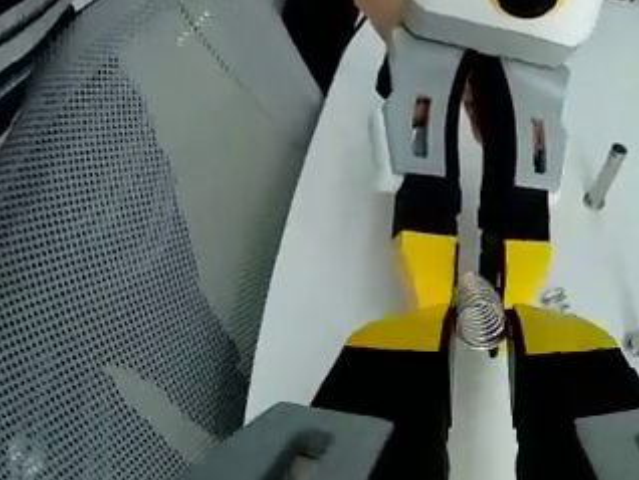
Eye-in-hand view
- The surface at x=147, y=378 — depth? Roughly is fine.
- 23 centimetres
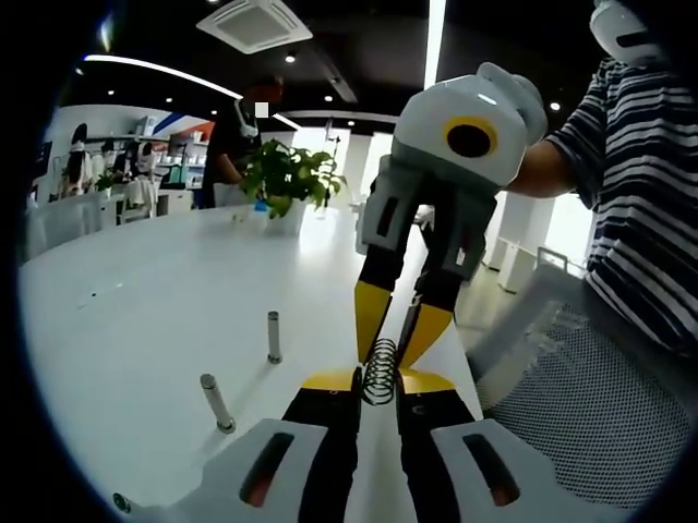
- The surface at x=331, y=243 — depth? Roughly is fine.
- 74 centimetres
